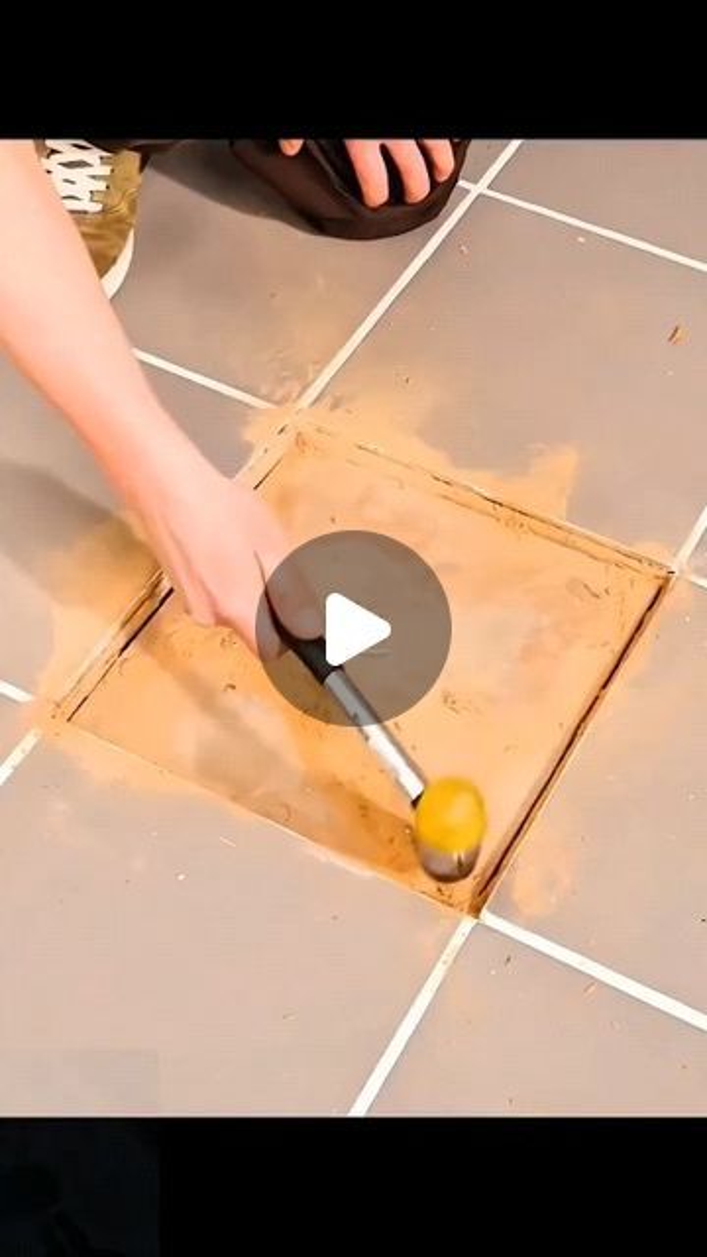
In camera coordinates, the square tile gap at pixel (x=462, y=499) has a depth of one hundred forty centimetres.
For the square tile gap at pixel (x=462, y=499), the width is twenty-eight centimetres.
